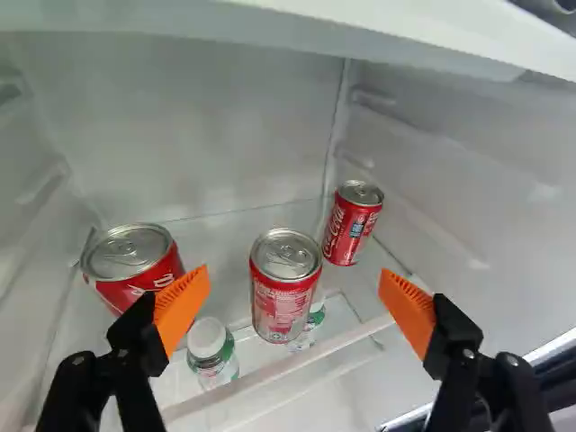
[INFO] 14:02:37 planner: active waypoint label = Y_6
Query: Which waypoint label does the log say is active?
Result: Y_6
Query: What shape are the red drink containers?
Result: Cylindrical
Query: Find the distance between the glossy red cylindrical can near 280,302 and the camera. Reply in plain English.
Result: The range from the camera to the glossy red cylindrical can near 280,302 is 15.7 cm.
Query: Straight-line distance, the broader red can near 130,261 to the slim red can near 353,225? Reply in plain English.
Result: distance from the broader red can near 130,261 to the slim red can near 353,225 is roughly 20.5 cm
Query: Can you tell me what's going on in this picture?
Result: A gripper with orange fingers reaches into a white, fridge-like compartment holding red drink cans and small white-capped bottles.
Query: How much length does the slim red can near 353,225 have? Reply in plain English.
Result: Physically, the slim red can near 353,225 is about 11.1 cm in length.
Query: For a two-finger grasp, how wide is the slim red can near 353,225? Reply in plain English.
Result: A grasp on the slim red can near 353,225 requires a jaw opening of about 5.2 cm.
